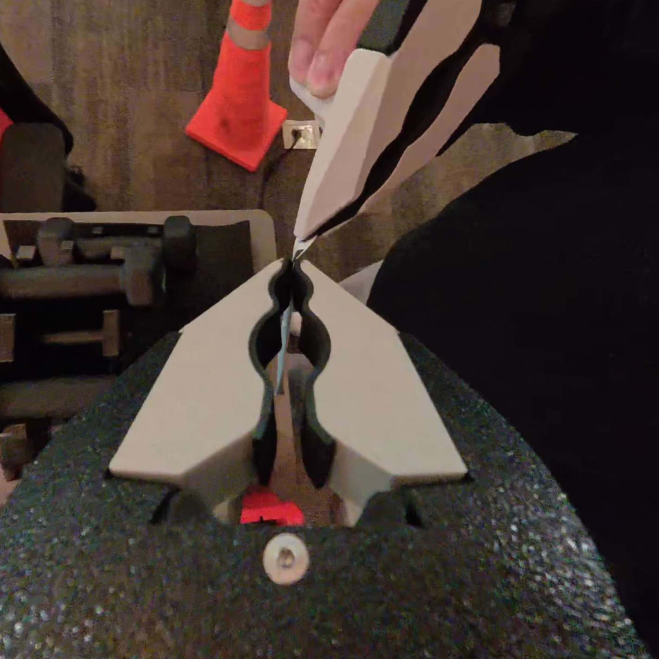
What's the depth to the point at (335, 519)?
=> Roughly 139.1 centimetres
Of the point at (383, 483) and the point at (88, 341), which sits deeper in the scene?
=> The point at (88, 341)
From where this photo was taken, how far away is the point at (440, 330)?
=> Roughly 38.3 centimetres
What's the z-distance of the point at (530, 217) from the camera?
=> Roughly 32.5 centimetres
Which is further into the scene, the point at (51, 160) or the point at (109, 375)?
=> The point at (51, 160)
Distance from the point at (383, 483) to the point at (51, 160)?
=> Roughly 73.9 centimetres
